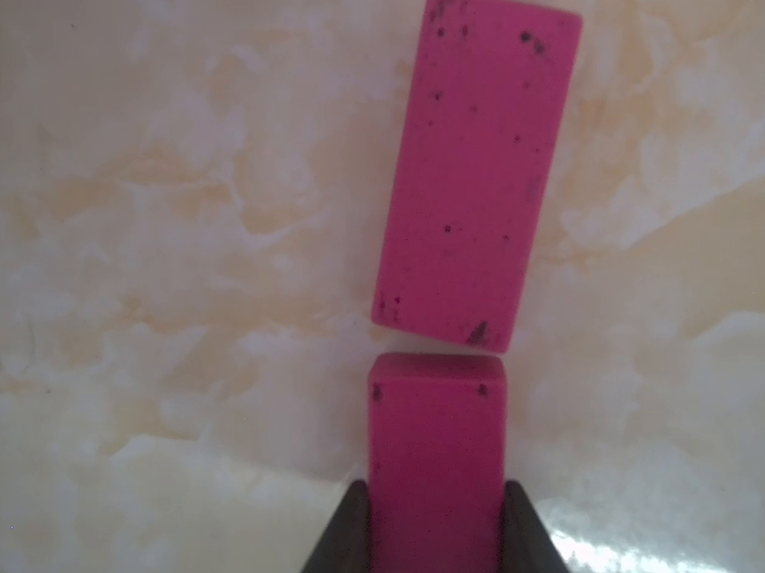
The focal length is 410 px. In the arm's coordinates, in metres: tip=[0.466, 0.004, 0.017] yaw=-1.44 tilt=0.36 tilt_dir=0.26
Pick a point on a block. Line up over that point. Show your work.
Block: pixel (433, 398)
Where the gripper would land: (436, 500)
Error right in the picture ~ 0.000 m
Error up in the picture ~ 0.028 m
Picture right, in the arm's axes = (cos(yaw), sin(yaw)) = (cos(-1.44), sin(-1.44)) = (0.130, -0.991)
Picture up, in the arm's axes = (-sin(yaw), cos(yaw)) = (0.991, 0.130)
Move = error right * picture right + error up * picture up = 0.000 * (0.130, -0.991) + 0.028 * (0.991, 0.130) = (0.028, 0.004) m
Goal = tip + move = (0.466, 0.004) + (0.028, 0.004) = (0.494, 0.008) m
Length of the move = sqrt(0.028**2 + 0.004**2) = 0.028 m
Already lined up (within 0.02 m)? 0.028 >= 0.02, so no
